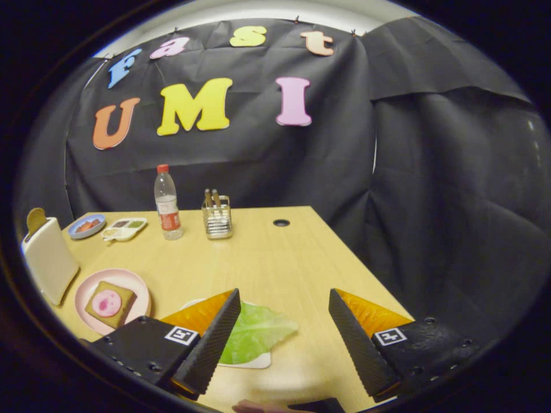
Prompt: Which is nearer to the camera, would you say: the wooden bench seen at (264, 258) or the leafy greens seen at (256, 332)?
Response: the leafy greens

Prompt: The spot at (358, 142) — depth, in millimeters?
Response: 791 millimeters

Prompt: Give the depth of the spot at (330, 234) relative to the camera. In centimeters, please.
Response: 50.3 centimeters

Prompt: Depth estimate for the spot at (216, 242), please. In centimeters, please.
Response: 45.8 centimeters

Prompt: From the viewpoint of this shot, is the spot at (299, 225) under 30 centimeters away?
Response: nope

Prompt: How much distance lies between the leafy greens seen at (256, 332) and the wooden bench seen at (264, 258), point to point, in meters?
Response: 0.221 meters

